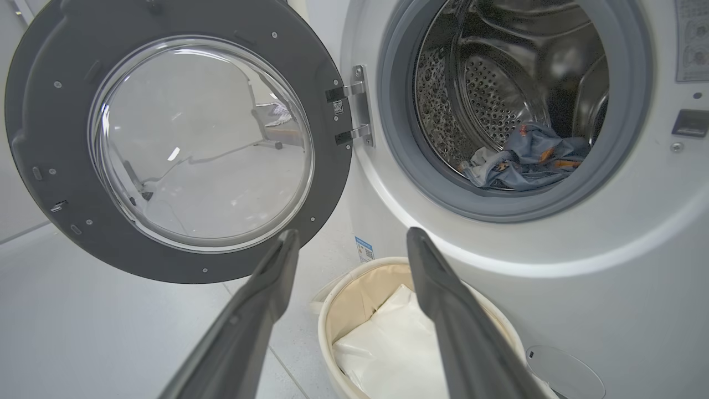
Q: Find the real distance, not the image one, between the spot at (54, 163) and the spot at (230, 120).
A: Approximately 21.2 cm
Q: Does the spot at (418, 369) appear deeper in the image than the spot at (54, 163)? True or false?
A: True
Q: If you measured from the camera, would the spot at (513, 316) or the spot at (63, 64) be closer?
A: The spot at (63, 64)
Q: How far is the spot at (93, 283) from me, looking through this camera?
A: Approximately 99.2 cm
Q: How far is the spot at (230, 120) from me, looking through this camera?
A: Approximately 39.4 cm
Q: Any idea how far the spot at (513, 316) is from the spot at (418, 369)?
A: Approximately 18.0 cm
